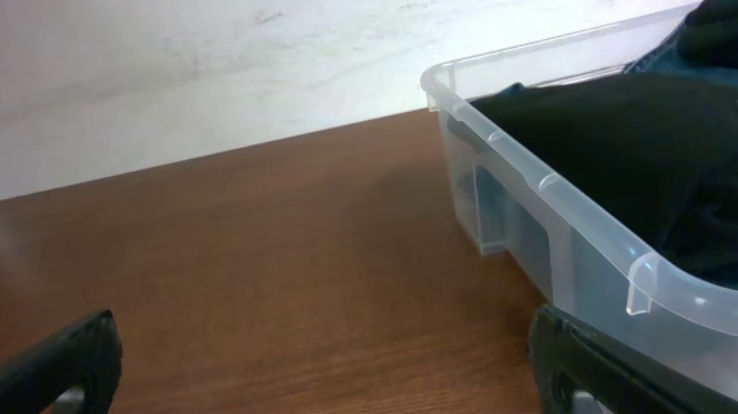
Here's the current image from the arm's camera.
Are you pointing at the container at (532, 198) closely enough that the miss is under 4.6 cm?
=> No.
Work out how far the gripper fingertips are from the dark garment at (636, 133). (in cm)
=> 19.1 cm.
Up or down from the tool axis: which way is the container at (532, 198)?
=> Down.
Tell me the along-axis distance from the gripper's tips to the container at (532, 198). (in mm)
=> 106 mm.
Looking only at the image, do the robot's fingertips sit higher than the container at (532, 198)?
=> No.
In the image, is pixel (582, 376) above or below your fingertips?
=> Below.
